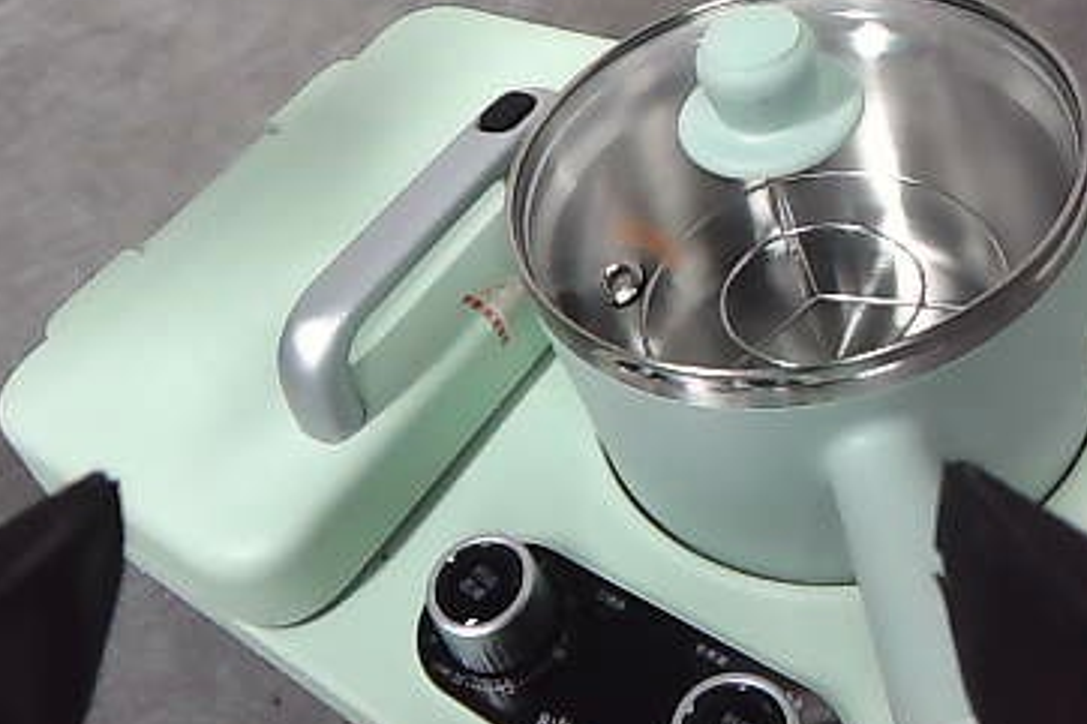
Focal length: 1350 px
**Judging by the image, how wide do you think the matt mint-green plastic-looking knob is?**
41 millimeters

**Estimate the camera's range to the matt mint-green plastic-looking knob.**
336 millimeters

